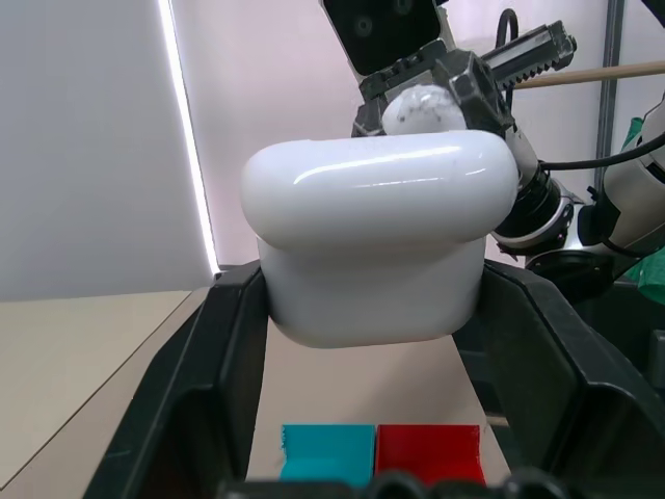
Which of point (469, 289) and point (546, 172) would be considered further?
point (546, 172)

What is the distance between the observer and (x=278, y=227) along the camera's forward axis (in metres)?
0.075

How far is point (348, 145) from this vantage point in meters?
0.077

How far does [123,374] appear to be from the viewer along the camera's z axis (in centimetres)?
46.2

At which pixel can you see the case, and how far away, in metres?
(379, 251), 0.082 metres

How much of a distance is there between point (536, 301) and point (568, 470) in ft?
0.090

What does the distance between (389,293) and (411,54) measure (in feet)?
0.391

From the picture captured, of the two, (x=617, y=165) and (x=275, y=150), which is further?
(x=617, y=165)

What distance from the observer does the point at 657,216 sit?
0.272 metres

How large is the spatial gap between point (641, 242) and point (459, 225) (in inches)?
11.62

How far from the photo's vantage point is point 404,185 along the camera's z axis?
7.2cm

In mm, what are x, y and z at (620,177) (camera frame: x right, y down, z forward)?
(200, -52, 281)

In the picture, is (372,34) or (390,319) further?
(372,34)

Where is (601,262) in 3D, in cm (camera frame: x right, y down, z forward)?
(20.6, 0.8, 31.0)

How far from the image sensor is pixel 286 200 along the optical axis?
7.3cm

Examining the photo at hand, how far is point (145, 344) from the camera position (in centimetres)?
53.0

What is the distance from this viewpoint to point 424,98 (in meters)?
0.111

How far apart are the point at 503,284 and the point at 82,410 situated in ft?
1.496
